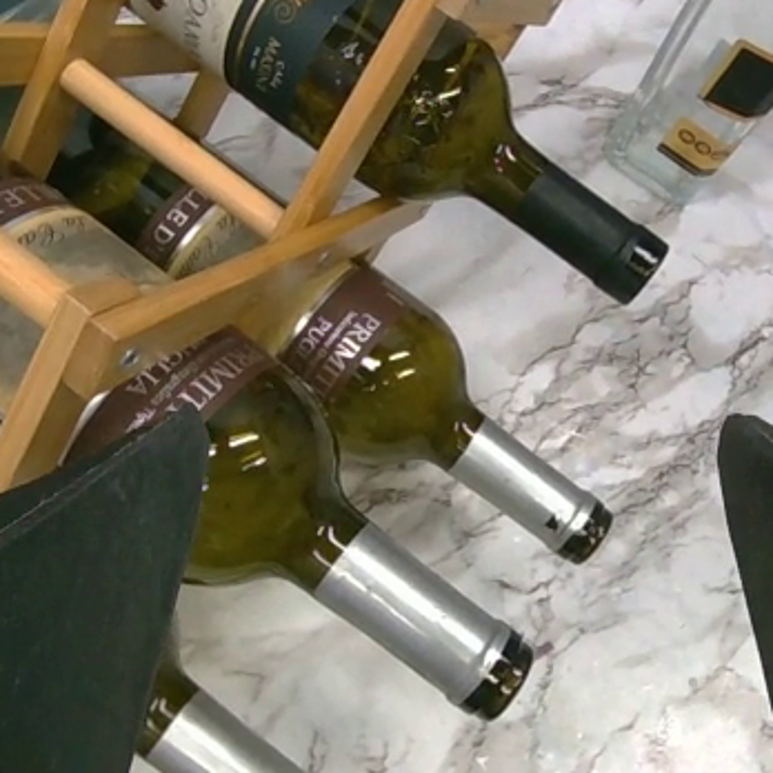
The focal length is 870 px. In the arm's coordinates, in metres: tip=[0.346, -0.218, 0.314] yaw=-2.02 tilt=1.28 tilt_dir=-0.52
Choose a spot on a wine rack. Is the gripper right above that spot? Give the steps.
Wine rack: at (105, 329)
Going straight down, the gripper lands at: (386, 548)
Gap right in the image ~ -0.072 m
Gap up in the image ~ 0.035 m
Image right, in the arm's axes = (cos(yaw), sin(yaw)) = (cos(-2.02), sin(-2.02)) = (-0.434, -0.901)
Image up, in the arm's axes = (-sin(yaw), cos(yaw)) = (0.901, -0.434)
Move = gap right * image right + gap up * image up = -0.072 * (-0.434, -0.901) + 0.035 * (0.901, -0.434) = (0.063, 0.050) m
Goal = tip + move = (0.346, -0.218) + (0.063, 0.050) = (0.409, -0.168) m
Distance to move = sqrt(0.063**2 + 0.050**2) = 0.080 m
Lined up (within 0.02 m)? 0.080 >= 0.02, so no
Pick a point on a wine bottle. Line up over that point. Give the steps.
Wine bottle: at (278, 514)
Going straight down, the gripper lands at: (386, 548)
Gap right in the image ~ -0.033 m
Gap up in the image ~ 0.009 m
Image right, in the arm's axes = (cos(yaw), sin(yaw)) = (cos(-2.02), sin(-2.02)) = (-0.434, -0.901)
Image up, in the arm's axes = (-sin(yaw), cos(yaw)) = (0.901, -0.434)
Move = gap right * image right + gap up * image up = -0.033 * (-0.434, -0.901) + 0.009 * (0.901, -0.434) = (0.022, 0.026) m
Goal = tip + move = (0.346, -0.218) + (0.022, 0.026) = (0.368, -0.192) m
Distance to move = sqrt(0.022**2 + 0.026**2) = 0.034 m
Lined up before the move (within 0.02 m)? 0.034 >= 0.02, so no
